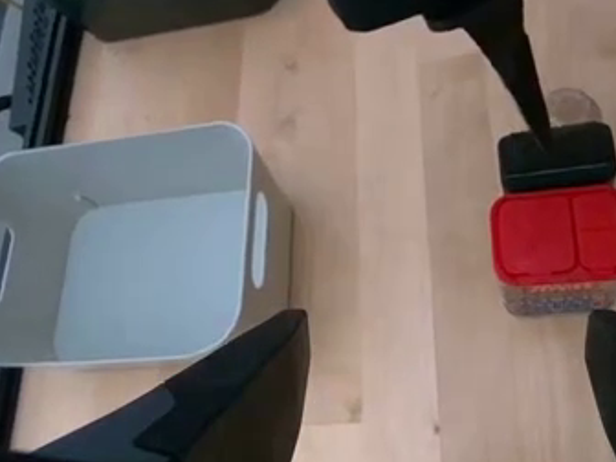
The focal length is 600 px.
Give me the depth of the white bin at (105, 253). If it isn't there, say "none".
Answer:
Approximately 46.1 centimeters.
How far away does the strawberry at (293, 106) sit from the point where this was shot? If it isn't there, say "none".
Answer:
none
